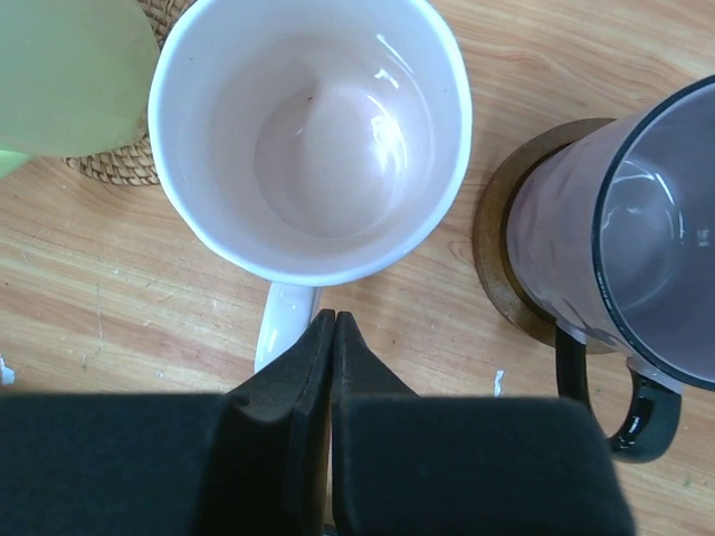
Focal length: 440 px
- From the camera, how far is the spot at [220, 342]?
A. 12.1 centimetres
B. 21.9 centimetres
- B.
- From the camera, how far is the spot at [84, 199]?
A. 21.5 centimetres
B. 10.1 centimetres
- A.
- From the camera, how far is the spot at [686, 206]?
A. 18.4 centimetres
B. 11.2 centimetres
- A.
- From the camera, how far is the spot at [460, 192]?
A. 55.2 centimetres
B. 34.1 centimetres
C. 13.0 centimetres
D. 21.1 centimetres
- D.
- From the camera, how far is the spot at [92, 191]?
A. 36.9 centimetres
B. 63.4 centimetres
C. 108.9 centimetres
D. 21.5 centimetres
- D.
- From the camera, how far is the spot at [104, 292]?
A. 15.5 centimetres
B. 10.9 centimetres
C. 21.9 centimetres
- C.
